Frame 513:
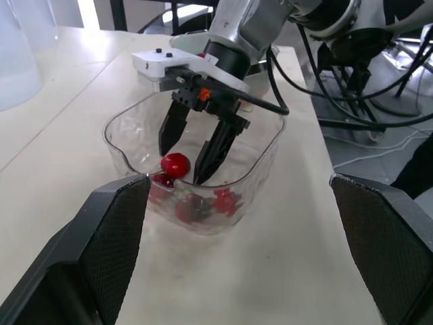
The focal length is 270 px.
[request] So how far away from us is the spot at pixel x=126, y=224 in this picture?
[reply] About 3.0in.
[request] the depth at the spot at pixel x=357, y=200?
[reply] About 3.3in.
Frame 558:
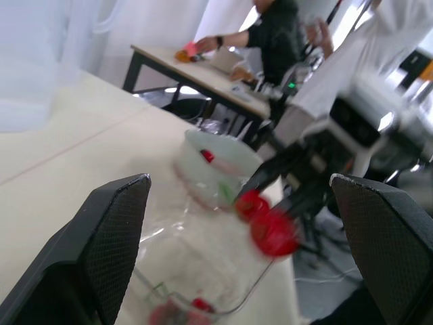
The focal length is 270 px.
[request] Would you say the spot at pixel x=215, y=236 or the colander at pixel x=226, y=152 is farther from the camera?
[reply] The colander at pixel x=226, y=152.
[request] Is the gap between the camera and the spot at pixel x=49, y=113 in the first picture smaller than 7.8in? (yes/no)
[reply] No.
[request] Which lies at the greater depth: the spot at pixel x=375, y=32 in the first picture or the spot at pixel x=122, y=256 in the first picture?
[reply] The spot at pixel x=375, y=32 in the first picture.
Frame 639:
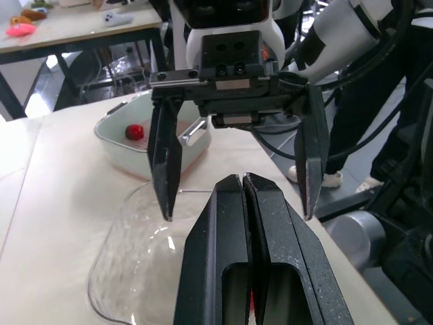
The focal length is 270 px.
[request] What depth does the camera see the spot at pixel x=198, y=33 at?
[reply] About 6.1in.
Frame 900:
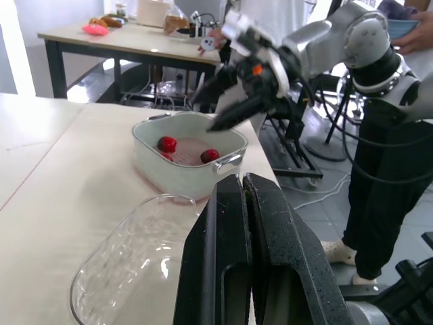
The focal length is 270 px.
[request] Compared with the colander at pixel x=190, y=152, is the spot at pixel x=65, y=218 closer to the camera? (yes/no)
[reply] Yes.
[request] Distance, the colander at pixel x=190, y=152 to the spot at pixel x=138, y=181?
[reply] About 4.1in.
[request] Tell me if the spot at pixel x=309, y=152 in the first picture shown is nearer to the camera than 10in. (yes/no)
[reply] No.
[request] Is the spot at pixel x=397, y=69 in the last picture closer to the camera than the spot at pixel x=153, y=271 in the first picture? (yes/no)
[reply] No.
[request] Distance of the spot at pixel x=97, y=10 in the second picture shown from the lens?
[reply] About 21.4in.
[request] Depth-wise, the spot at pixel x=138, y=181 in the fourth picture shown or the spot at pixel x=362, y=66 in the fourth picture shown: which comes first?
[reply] The spot at pixel x=362, y=66 in the fourth picture shown.
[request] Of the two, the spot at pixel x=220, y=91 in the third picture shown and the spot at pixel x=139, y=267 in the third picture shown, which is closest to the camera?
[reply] The spot at pixel x=220, y=91 in the third picture shown.
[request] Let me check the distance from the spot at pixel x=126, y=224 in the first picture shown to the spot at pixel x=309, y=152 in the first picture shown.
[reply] About 12.7in.
